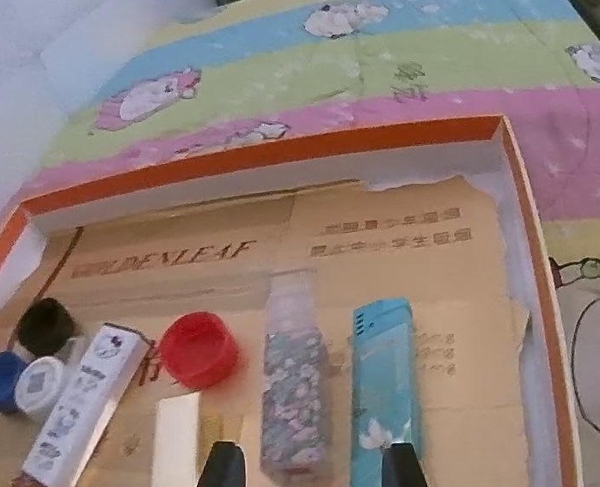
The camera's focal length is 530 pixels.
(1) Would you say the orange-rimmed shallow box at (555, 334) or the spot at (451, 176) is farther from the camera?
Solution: the spot at (451, 176)
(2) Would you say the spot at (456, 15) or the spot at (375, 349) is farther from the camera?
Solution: the spot at (456, 15)
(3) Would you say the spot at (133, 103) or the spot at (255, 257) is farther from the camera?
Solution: the spot at (133, 103)
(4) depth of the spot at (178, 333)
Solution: approx. 0.213m
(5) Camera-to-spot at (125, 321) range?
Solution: approx. 0.244m
